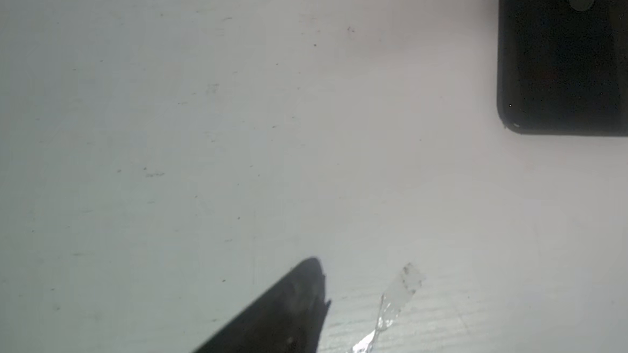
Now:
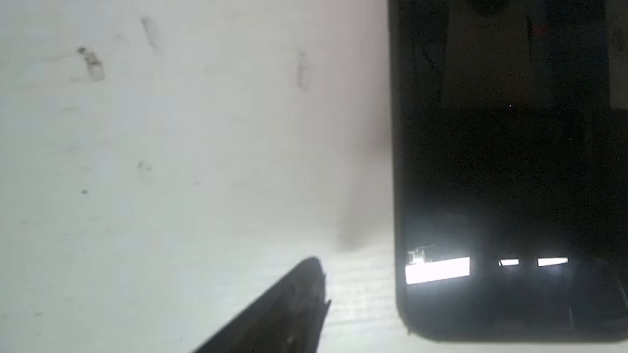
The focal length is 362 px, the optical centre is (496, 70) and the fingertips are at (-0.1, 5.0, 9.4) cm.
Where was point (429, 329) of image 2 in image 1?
[516, 122]
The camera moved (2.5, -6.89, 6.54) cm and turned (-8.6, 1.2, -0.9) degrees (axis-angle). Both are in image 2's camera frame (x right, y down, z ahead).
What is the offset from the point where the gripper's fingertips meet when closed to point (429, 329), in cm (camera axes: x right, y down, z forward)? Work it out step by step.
Match in image 1: (516, 122)
Lens distortion: small
With the camera's turn undone = (516, 122) rotated by (8.6, -1.2, 0.9) degrees = (508, 68)
Disparity in y = 68 - 329 = -261 px
Pixels from centre = 68 - 70 = -2 px
Depth = (focal length · move down - pixels from centre · move ahead) / disparity = (362 · (-6.89) - (-2) · 6.54) / (-261) = (-2494.18 - (-13.08)) / (-261) = -2481.1 / (-261) = 9.5 cm
Right of the camera ≈ -1.8 cm
Down from the camera ≈ 6.4 cm
From the fingertips = (right, down, depth) - fingertips = (-1.8, 6.4, 9.5) - (-0.1, 5.0, 9.4) = (-1.7, 1.4, 0.1) cm
Between the fingers? maybe
